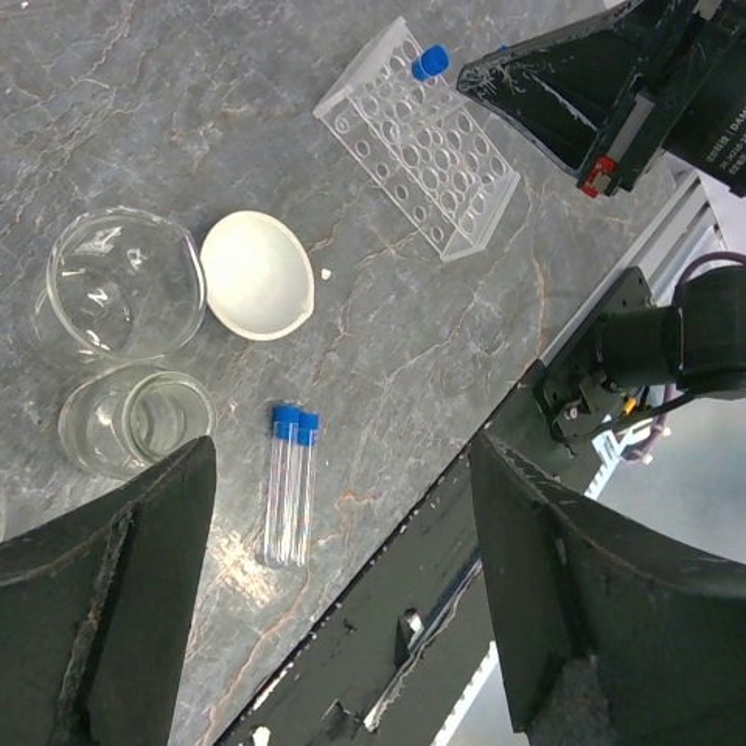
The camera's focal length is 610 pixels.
<question>Is the blue cap at x=435, y=61 positioned on the right of my jaws?</question>
<answer>Yep.</answer>
<question>Would the white dish at x=255, y=263 be close enough for the gripper if its fingertips can move just 40 cm?</question>
<answer>Yep.</answer>
<question>Does 20 cm of forward motion overshoot the blue cap at x=435, y=61, in terms of where the gripper's fingertips end up?</question>
<answer>Nope.</answer>
